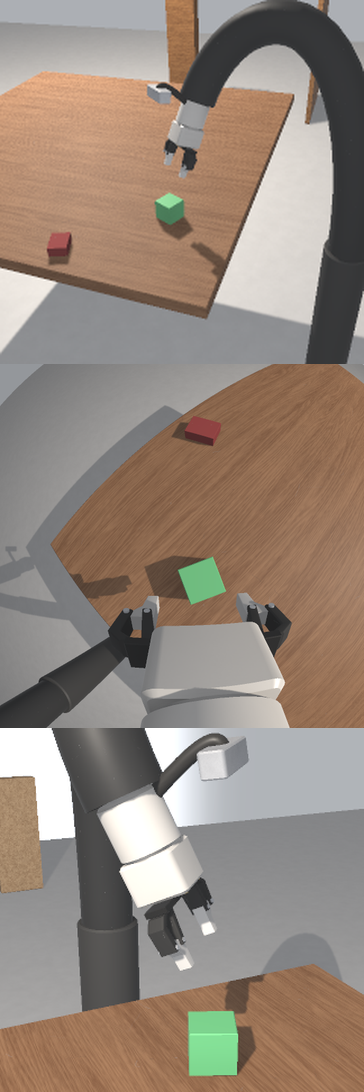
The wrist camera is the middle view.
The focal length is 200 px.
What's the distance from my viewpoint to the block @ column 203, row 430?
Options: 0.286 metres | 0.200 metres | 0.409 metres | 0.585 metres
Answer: 0.286 metres
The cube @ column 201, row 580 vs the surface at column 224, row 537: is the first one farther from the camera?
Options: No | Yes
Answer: No
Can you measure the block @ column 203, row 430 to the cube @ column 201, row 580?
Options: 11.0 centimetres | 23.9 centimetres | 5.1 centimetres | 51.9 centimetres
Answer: 23.9 centimetres
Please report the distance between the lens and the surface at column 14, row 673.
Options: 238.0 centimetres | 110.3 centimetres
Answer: 110.3 centimetres
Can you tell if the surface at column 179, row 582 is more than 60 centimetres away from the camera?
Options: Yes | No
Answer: No
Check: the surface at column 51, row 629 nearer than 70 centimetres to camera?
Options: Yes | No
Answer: No
